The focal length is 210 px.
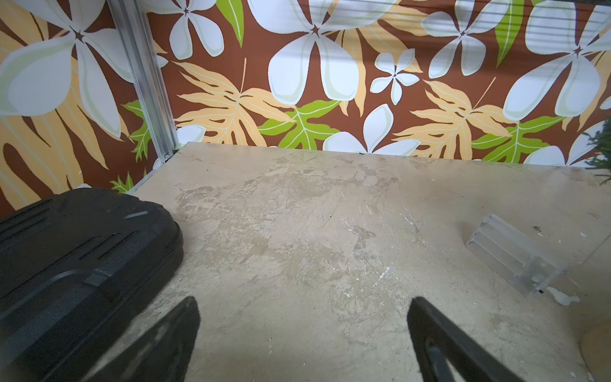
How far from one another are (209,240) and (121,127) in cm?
28.7

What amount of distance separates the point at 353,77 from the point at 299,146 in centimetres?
17.8

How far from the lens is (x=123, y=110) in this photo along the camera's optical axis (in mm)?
385

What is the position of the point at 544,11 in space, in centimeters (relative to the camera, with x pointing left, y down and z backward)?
(-42.4, -29.2, -37.6)

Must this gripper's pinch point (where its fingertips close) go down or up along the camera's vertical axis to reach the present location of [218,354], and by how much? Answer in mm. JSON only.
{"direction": "down", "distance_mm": 78}

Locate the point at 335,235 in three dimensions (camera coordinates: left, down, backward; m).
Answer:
(-0.043, 0.059, -0.292)

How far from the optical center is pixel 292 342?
0.618 ft

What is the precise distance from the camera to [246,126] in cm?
48.9

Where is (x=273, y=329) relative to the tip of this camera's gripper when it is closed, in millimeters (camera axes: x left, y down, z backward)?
(28, 69, -100)

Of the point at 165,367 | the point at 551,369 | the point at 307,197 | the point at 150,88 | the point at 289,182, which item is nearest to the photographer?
the point at 165,367

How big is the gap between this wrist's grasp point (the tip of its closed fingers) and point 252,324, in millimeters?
131

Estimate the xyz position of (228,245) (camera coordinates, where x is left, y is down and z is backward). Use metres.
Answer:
(0.095, 0.066, -0.266)

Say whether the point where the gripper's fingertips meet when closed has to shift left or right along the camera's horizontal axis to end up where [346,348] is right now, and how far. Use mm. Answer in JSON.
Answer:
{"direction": "right", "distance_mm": 36}

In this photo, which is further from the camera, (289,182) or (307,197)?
(289,182)

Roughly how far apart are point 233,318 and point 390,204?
27.3 centimetres

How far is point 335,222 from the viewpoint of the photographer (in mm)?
311

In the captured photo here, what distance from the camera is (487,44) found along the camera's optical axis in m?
0.40

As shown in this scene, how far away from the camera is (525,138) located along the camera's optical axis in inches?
19.74

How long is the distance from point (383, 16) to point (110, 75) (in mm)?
478

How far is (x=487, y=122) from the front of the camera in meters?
0.48

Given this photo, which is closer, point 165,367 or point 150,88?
point 165,367

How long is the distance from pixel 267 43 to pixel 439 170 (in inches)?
16.70

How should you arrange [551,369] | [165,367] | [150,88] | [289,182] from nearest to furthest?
[165,367]
[551,369]
[289,182]
[150,88]

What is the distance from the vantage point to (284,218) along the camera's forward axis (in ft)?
1.03

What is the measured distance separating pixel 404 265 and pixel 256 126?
0.39m

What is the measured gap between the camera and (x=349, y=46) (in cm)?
40.6
